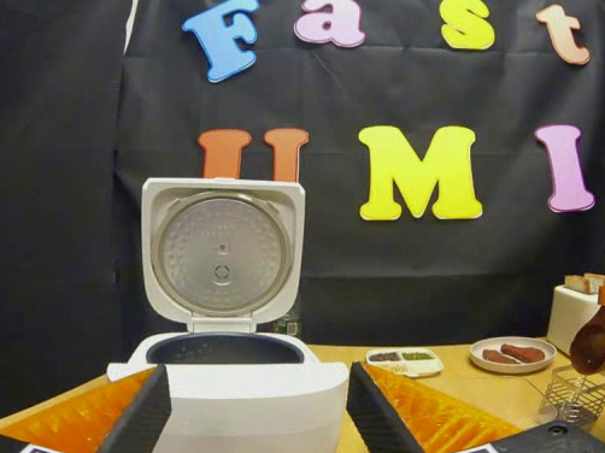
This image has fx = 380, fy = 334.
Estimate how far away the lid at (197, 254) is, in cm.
56.5
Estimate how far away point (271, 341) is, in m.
0.511
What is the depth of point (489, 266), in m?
0.921
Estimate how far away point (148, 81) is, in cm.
115.5
